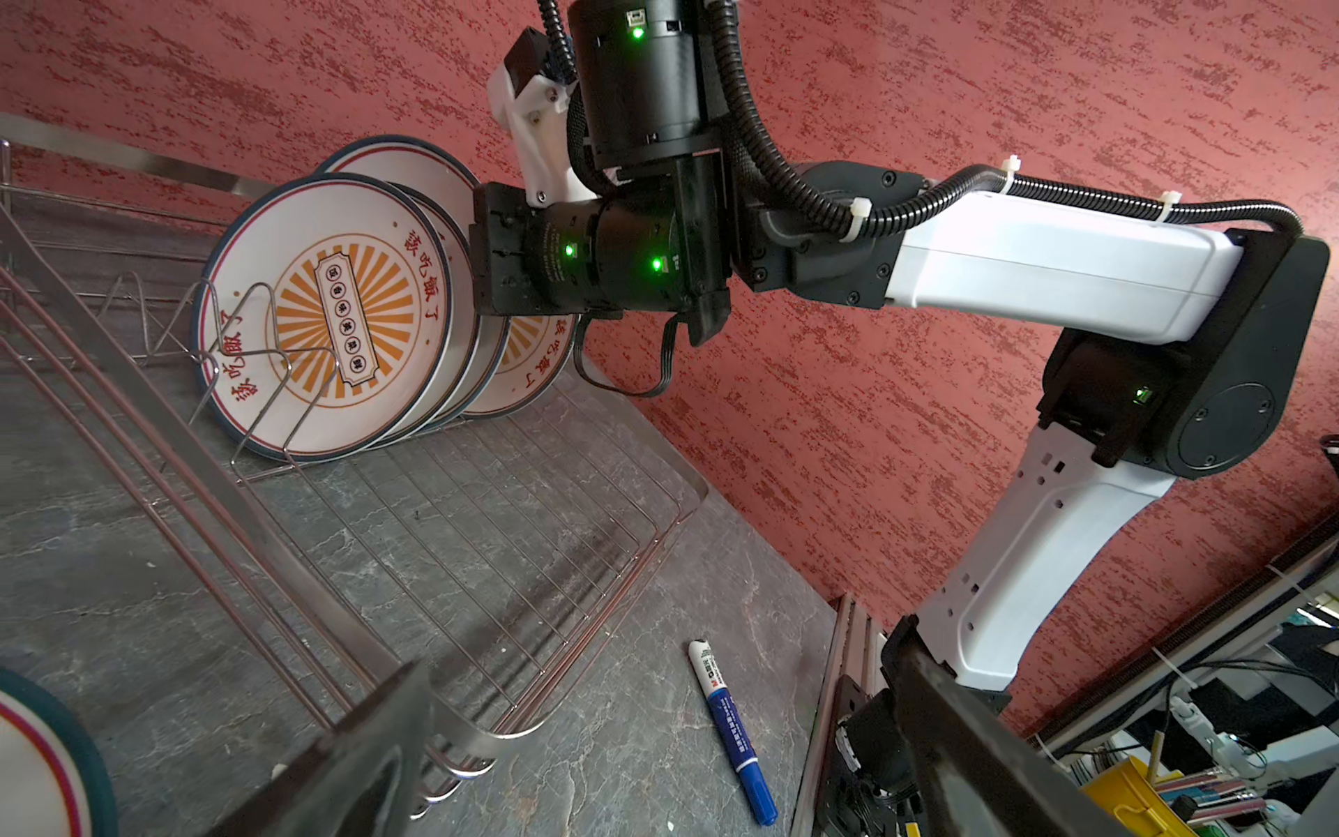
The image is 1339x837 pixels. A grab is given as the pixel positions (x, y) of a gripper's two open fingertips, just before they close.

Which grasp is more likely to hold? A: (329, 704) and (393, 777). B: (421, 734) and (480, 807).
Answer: B

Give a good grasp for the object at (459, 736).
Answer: [[366, 754], [522, 792]]

